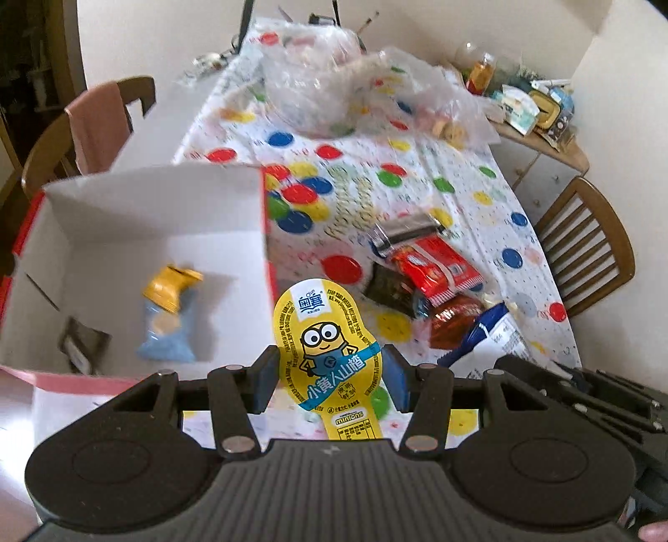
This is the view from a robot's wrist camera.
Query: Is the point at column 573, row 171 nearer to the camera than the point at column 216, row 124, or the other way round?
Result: point at column 216, row 124
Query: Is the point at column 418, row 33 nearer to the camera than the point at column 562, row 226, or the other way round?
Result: point at column 418, row 33
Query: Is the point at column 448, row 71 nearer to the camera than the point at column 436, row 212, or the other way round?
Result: point at column 436, row 212
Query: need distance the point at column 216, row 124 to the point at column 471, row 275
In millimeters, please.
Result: 490
